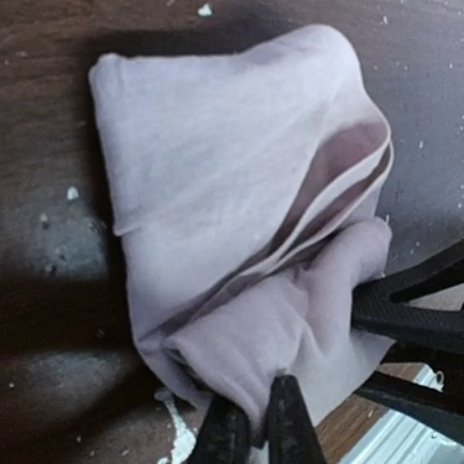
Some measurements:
- how far is the hand from the dusty mauve-pink soft fabric underwear located at x=218, y=181 at the finger tips
Reply in plain English.
- Measured from the fingertips, the dusty mauve-pink soft fabric underwear located at x=218, y=181 is 0.053m away.
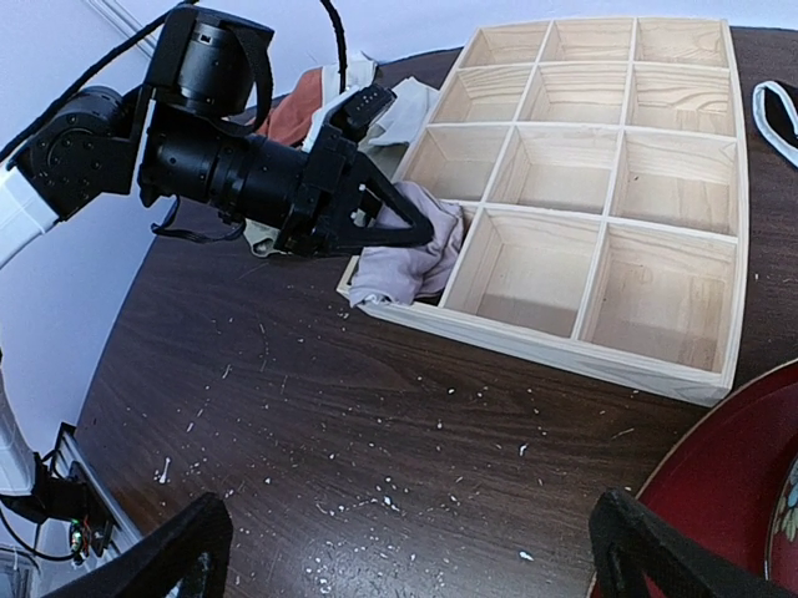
- how far is the hand from the underwear located at x=402, y=259 at the finger tips
Reply in plain English.
- Measured from the fingertips, the underwear located at x=402, y=259 is 0.213m away.
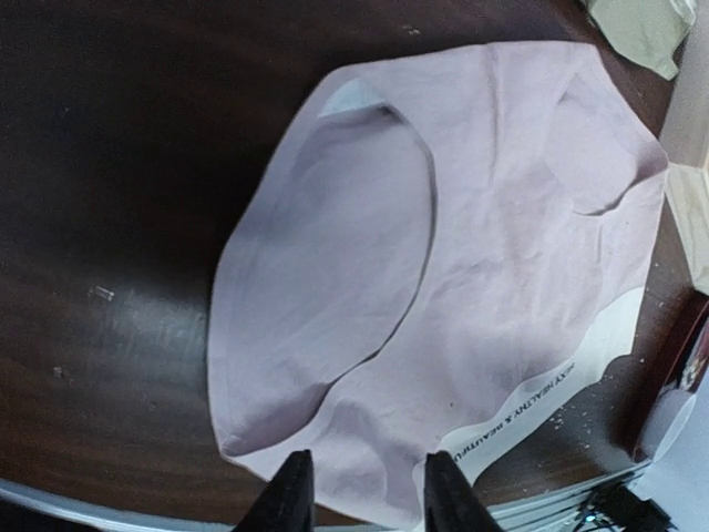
- how far is the hand from the underwear located at x=487, y=222 at the finger tips
Reply in plain English.
- Measured from the fingertips, the underwear located at x=487, y=222 is 0.136m away.
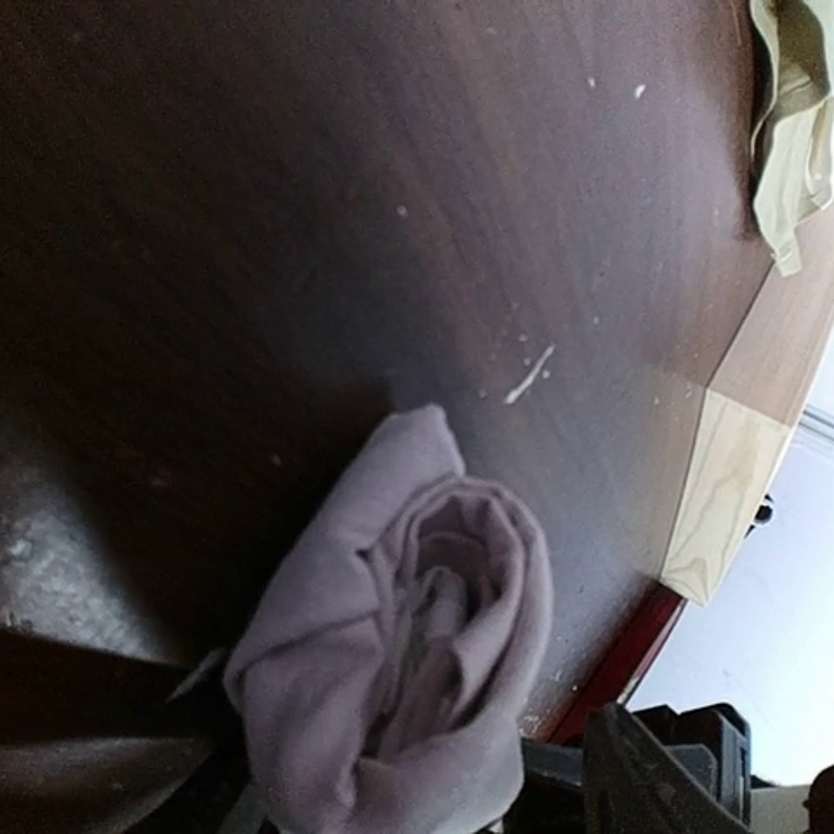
- how far is the hand from the underwear located at x=400, y=643 at the finger tips
Reply in plain English.
- Measured from the fingertips, the underwear located at x=400, y=643 is 0.033m away.
